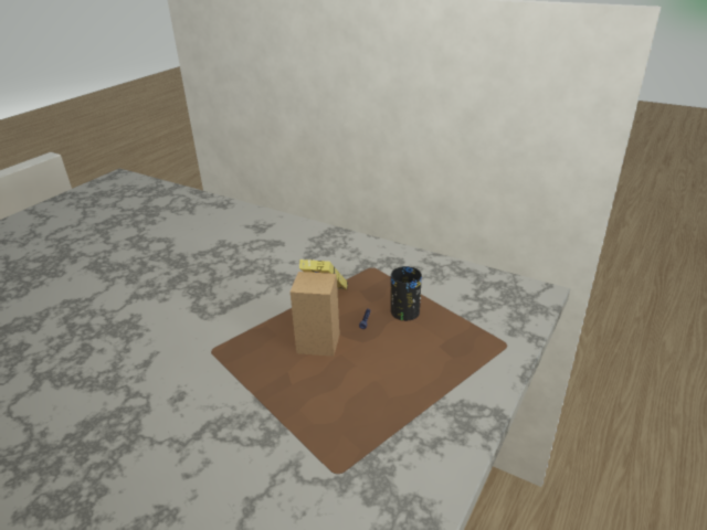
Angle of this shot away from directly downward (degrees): 57°
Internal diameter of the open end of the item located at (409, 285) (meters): 0.044 m
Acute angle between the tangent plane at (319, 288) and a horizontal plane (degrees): 2°
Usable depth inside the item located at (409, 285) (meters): 0.068 m
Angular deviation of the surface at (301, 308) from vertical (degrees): 0°
